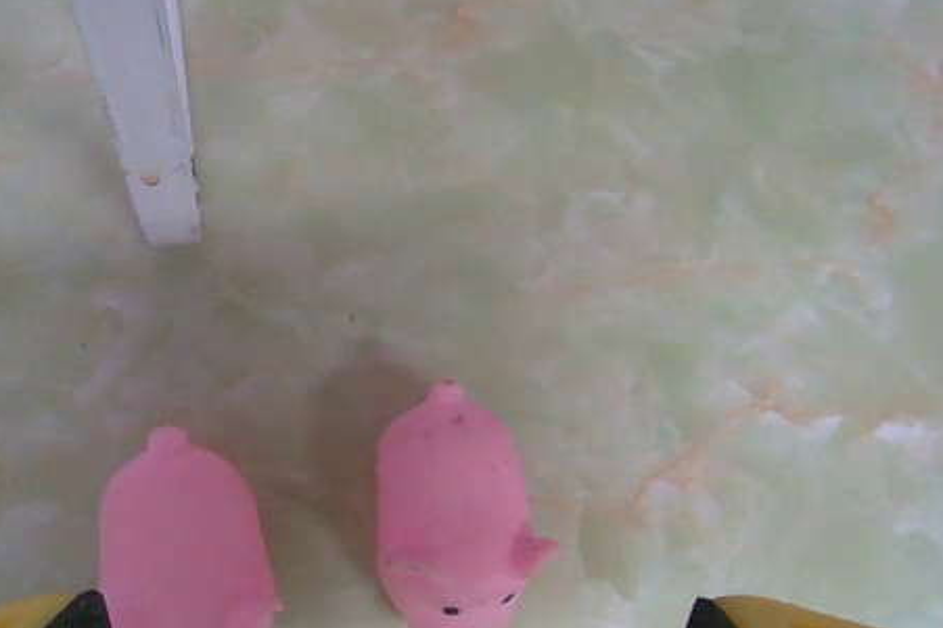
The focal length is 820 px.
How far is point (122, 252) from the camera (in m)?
0.180
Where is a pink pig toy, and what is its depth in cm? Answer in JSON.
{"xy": [185, 568], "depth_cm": 14.1}
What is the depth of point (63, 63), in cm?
19.0
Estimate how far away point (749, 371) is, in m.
0.199
